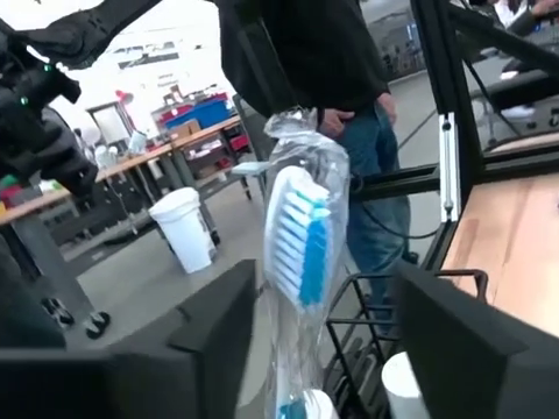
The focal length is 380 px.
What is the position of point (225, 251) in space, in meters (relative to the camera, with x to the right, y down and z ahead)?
(-0.437, 0.345, 3.081)

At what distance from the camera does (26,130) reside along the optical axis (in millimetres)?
471

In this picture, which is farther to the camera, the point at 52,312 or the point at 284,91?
the point at 52,312

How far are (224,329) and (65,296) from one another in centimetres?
282.9

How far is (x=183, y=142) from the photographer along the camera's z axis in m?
3.210

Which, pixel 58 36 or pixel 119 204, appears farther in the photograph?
pixel 119 204

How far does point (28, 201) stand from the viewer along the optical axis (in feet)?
7.615

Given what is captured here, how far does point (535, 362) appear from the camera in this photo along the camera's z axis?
0.054 meters

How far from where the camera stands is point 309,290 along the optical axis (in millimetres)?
82

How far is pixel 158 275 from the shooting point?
3169 millimetres

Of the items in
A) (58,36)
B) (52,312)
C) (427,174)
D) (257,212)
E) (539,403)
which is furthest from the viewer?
(257,212)

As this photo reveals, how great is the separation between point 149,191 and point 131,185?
171 millimetres

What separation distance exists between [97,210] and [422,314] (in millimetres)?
3391

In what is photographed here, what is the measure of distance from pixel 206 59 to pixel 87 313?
11.838 ft

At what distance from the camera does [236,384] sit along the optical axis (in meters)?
0.086

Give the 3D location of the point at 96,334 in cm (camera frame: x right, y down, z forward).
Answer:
(-116.8, 79.8, 242.1)

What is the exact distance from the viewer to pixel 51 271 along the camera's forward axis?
2.449 meters

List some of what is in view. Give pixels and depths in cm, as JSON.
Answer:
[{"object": "blue-and-white plastic-wrapped toothbrush", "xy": [299, 262], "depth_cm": 8.0}]
